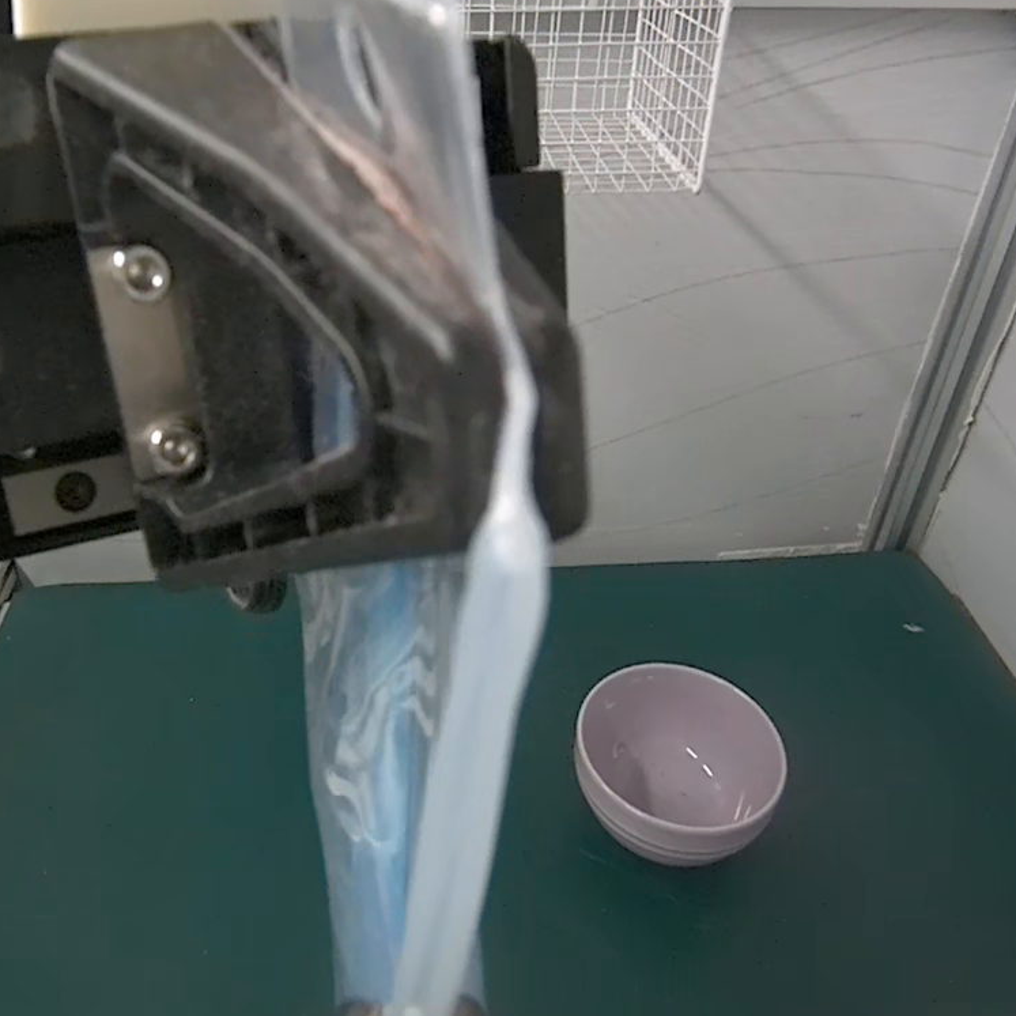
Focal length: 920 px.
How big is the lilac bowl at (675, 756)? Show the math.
Actual size ≈ 11.8 cm
Edges: (576, 765), (785, 765)
Size in the image = 785 − 576 = 209 px
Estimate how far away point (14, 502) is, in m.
0.123
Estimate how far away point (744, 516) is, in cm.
76.8
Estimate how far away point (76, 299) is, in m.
0.116
